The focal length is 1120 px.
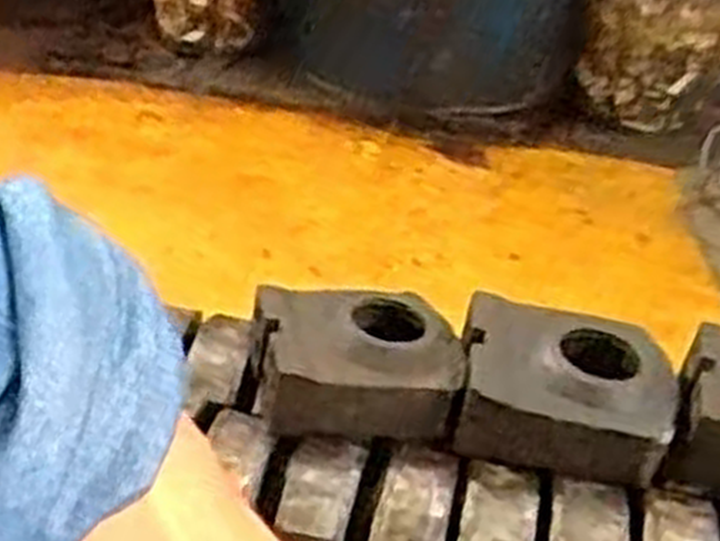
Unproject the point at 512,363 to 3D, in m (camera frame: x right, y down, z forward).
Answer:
(0.138, 0.086, 1.075)

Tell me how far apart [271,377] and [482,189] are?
1.028m

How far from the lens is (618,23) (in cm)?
223.3

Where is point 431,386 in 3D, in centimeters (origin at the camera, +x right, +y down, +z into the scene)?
(6.3, 10.7, 106.1)

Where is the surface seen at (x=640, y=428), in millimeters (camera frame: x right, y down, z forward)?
(239, 138, 1024)

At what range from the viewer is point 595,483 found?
1045 millimetres

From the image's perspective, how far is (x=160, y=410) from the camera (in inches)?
11.20

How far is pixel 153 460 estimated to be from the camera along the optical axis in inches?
10.97

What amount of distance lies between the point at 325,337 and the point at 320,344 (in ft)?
0.034

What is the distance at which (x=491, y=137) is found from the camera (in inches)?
93.07

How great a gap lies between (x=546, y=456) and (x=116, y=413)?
0.814 m

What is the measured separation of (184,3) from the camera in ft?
8.039

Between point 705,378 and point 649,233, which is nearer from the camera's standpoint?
point 705,378

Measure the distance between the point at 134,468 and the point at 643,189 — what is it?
191.1 cm

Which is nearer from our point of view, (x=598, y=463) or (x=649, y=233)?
(x=598, y=463)

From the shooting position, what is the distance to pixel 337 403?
3.502 ft

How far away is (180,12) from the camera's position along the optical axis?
2463mm

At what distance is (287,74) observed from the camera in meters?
2.302

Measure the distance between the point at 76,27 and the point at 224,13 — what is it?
0.516m

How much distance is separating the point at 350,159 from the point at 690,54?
718mm
